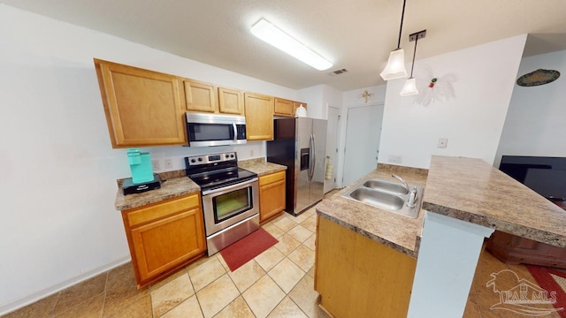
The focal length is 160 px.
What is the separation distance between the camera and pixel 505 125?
1996 millimetres

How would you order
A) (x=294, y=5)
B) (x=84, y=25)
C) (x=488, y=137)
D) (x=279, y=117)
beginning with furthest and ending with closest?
1. (x=279, y=117)
2. (x=488, y=137)
3. (x=84, y=25)
4. (x=294, y=5)

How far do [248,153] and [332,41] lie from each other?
196cm

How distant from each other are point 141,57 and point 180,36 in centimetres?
56

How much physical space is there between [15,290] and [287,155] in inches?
116

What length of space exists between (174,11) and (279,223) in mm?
2657

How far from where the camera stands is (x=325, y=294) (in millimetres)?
1270

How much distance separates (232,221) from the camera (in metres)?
2.03

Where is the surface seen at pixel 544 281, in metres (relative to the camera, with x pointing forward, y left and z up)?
(1.55, -2.55, -1.19)

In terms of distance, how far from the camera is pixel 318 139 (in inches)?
110

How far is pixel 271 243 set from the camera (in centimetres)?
210

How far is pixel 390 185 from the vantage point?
5.95 feet

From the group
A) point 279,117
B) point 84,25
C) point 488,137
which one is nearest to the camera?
point 84,25

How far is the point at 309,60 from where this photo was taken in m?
1.88

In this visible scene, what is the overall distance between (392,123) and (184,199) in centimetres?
280

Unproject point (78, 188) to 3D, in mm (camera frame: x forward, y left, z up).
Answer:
(1533, 1977, -286)

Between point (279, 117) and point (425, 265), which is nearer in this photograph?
point (425, 265)

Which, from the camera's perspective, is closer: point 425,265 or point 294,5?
point 425,265

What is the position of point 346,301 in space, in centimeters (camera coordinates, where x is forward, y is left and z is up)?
(114, -45, -103)

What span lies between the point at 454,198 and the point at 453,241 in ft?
0.51

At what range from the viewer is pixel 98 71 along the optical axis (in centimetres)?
133

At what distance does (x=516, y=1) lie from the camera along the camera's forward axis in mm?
1125

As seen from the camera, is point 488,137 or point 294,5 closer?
point 294,5
